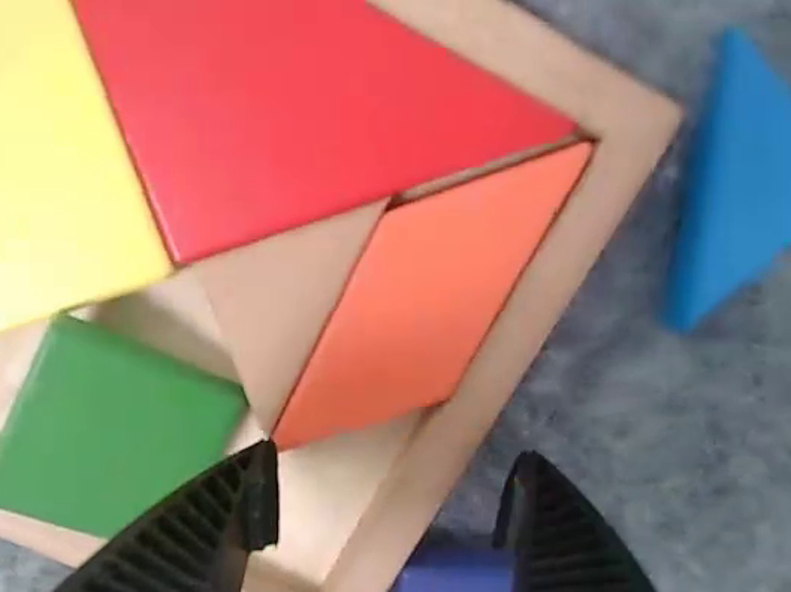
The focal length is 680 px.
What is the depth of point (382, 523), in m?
0.131
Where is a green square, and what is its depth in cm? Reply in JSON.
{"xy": [99, 435], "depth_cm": 12.4}
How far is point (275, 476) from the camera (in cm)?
11.8
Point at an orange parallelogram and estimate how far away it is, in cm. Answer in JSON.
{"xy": [437, 284], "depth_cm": 11.6}
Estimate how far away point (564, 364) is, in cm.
12.9
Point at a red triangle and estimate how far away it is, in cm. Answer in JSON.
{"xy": [289, 103], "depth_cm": 10.8}
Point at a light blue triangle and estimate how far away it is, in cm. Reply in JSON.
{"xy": [737, 181], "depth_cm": 11.2}
